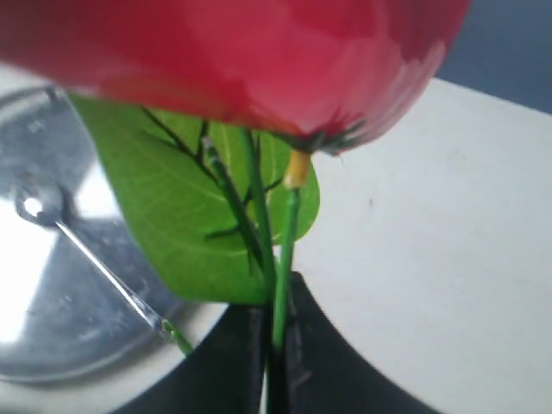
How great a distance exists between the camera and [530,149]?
0.458m

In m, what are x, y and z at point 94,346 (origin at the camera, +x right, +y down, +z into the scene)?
(-0.140, 0.122, 0.332)

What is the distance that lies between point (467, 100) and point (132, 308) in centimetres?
40.9

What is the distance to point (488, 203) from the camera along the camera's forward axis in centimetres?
42.4

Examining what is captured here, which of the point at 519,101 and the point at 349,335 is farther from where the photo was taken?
the point at 519,101

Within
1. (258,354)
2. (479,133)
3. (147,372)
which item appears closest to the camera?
(258,354)

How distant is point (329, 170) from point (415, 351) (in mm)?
180

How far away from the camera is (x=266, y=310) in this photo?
3.75 inches

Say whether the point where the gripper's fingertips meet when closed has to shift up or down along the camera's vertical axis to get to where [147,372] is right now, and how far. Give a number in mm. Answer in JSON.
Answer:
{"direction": "down", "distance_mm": 109}

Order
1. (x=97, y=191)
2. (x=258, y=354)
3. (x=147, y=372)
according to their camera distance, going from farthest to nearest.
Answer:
1. (x=97, y=191)
2. (x=147, y=372)
3. (x=258, y=354)

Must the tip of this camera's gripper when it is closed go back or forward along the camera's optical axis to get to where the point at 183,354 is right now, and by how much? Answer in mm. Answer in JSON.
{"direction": "forward", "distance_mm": 218}

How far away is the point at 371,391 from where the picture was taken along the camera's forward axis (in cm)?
6.5

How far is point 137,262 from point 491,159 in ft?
1.199

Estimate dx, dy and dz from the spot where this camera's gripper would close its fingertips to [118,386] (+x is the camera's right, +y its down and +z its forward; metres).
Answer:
(-0.118, 0.118, 0.204)

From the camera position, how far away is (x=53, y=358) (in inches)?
12.85

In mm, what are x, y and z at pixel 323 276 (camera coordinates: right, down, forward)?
(43, 78, 377)

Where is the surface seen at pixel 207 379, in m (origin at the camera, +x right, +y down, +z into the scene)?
(-0.011, 0.030, 0.068)

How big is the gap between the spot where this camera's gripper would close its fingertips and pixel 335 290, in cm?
26.4

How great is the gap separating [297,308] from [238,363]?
0.024m

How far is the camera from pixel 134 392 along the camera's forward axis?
12.74 inches

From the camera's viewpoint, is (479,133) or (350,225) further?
(479,133)

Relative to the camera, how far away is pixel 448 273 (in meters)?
0.388

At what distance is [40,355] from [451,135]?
17.00 inches

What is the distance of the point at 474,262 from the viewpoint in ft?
1.295

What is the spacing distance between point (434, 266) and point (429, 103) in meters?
0.187

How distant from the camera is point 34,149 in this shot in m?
0.401

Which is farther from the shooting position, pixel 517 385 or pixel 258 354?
pixel 517 385
